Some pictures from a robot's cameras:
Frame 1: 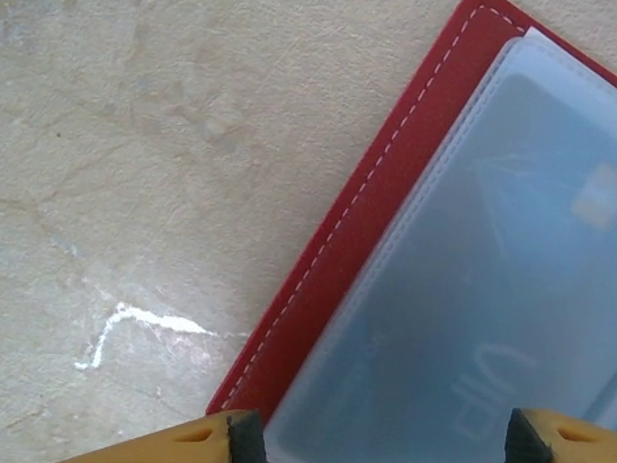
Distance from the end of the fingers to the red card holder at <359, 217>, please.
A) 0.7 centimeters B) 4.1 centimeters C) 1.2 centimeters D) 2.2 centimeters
B) 4.1 centimeters
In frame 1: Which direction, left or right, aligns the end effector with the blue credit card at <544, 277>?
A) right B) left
A) right
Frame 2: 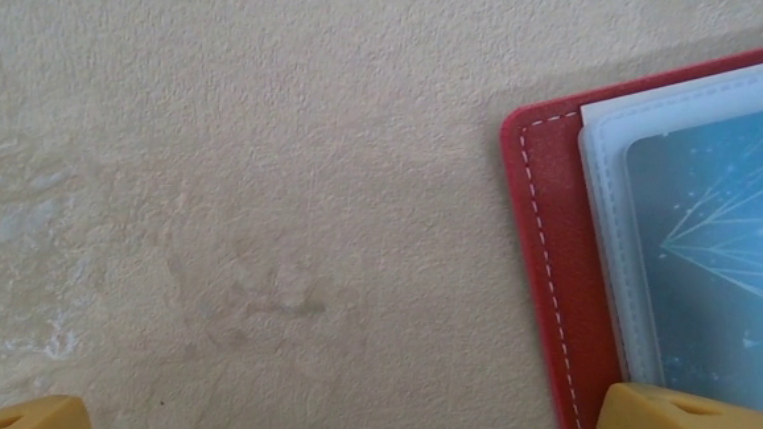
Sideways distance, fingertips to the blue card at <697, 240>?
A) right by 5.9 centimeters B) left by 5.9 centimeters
A) right by 5.9 centimeters
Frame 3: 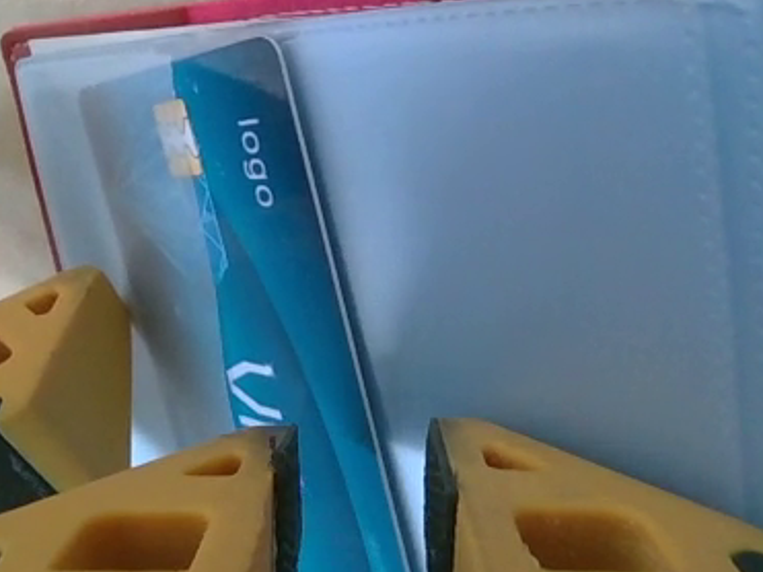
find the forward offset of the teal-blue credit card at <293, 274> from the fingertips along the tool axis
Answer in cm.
2.0 centimeters
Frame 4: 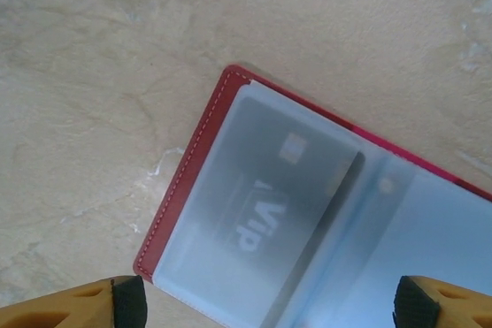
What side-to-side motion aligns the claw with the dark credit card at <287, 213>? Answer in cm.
right by 0.7 centimeters
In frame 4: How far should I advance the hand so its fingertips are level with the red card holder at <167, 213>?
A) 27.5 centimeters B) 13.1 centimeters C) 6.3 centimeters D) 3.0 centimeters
C) 6.3 centimeters
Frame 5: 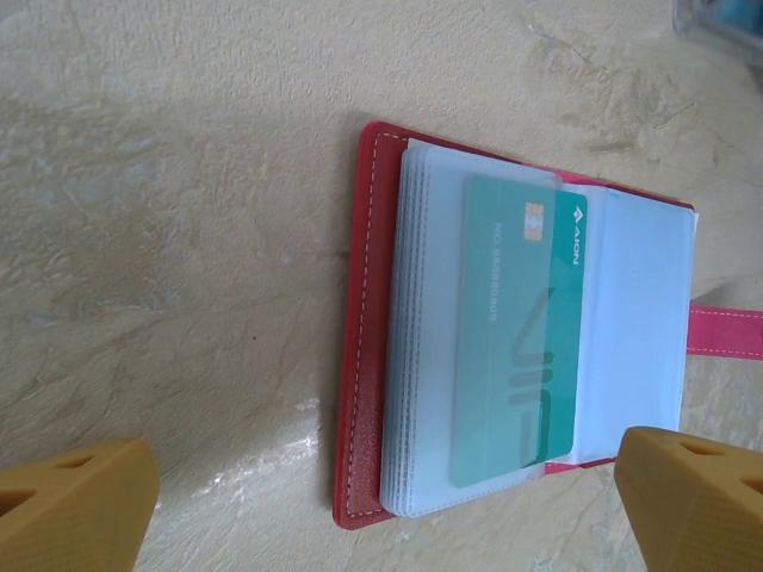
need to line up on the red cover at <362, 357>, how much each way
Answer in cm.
left by 0.5 centimeters, up by 0.2 centimeters
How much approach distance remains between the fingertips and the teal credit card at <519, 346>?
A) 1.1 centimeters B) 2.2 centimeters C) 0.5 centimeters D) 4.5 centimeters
D) 4.5 centimeters
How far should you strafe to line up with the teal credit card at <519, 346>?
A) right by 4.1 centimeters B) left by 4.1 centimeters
A) right by 4.1 centimeters
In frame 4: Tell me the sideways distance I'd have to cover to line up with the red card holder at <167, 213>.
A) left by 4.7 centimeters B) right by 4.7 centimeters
A) left by 4.7 centimeters
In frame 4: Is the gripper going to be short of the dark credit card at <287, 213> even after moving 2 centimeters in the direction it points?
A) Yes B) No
A) Yes
